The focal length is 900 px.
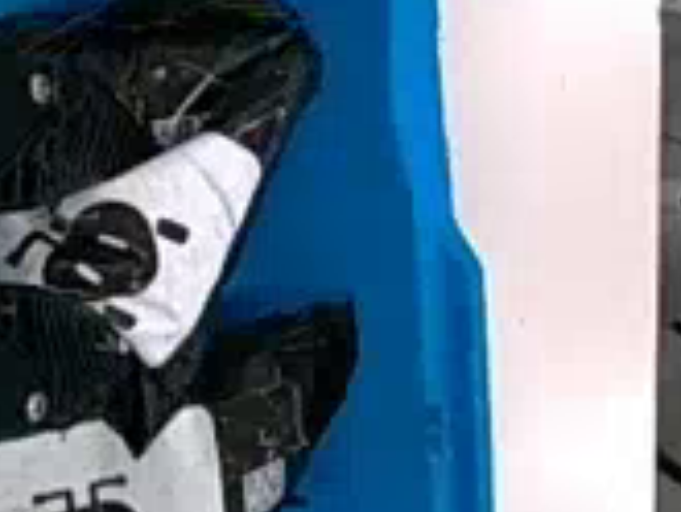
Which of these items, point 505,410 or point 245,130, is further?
point 505,410

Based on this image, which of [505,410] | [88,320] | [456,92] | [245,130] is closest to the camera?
[88,320]

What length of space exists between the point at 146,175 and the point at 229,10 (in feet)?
0.147

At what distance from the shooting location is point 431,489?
0.243m

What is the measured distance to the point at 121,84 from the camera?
0.603ft

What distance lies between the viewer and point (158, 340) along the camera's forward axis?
189mm

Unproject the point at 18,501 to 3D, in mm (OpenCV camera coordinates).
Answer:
(-71, 55, 206)

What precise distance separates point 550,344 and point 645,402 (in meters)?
0.090

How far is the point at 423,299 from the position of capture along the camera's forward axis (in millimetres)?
224

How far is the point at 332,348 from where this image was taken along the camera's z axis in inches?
9.39

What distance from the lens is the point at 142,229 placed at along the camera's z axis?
0.181 meters

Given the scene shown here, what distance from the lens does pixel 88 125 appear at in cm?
16.7

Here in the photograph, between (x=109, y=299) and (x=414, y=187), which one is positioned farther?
(x=414, y=187)

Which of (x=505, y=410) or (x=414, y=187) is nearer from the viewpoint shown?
(x=414, y=187)

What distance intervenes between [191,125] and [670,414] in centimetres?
196.3

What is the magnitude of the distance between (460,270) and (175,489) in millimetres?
86

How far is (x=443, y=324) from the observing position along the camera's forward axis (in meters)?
0.229

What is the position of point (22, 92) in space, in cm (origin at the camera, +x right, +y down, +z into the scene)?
(-5.2, -2.7, 15.2)

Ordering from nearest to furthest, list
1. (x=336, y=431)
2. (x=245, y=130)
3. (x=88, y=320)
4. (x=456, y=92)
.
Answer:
(x=88, y=320) < (x=245, y=130) < (x=336, y=431) < (x=456, y=92)

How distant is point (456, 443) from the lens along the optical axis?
239 mm

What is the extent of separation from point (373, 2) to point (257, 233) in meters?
0.081

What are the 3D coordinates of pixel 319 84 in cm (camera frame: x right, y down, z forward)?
(-0.5, -4.1, 21.7)
